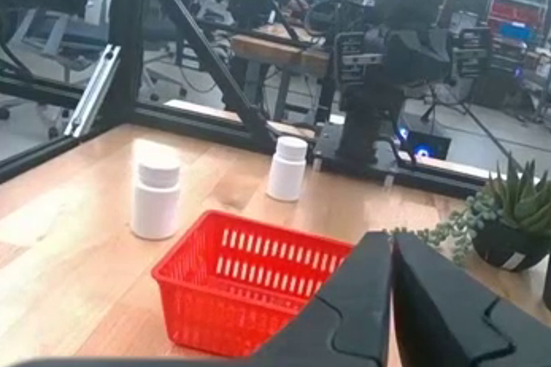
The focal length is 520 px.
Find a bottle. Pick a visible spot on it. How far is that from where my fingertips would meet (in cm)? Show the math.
Where the fingertips would meet: at (386, 272), depth ≈ 10.9 cm
Bottle: at (291, 150), depth ≈ 60.5 cm
Ahead = object depth - fingertip depth = 60.5 - 10.9 = 49.6 cm
Right of the fingertips ≈ -6.3 cm
Down from the fingertips ≈ -5.8 cm
Total distance = √(ahead² + right² + down²) = √(49.6² + (-6.3)² + (-5.8)²) = 50.3 cm
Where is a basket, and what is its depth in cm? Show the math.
Pixel: (245, 269)
Opposite edges: (178, 344), (282, 227)
Apparent size = √((282 - 178)² + (344 - 227)²) = 157 px
Real size ≈ 12.2 cm
Distance = focal length · real size / apparent size = 520 · 12.2 / 157 = 40.4 cm
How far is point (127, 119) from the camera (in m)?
0.77
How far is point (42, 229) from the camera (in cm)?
45.2
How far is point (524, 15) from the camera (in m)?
3.93
